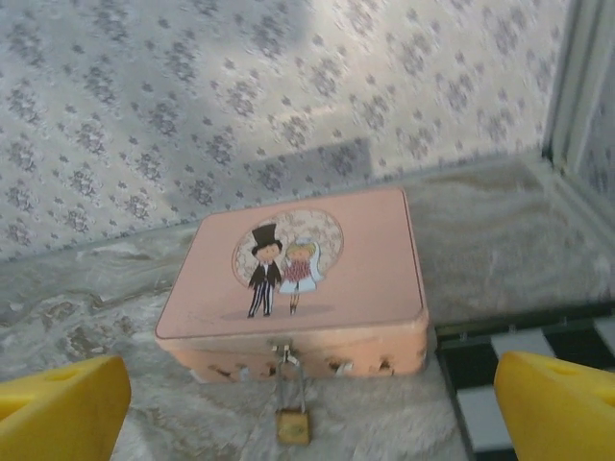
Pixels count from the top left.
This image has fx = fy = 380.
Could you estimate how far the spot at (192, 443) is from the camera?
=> 34.6cm.
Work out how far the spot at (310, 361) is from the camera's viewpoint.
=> 33.7cm.
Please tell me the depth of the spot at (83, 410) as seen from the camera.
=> 7.7cm.
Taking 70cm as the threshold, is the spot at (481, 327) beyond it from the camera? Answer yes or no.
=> No.
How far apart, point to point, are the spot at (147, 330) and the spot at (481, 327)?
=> 37.8cm.
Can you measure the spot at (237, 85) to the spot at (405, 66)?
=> 22.2cm.
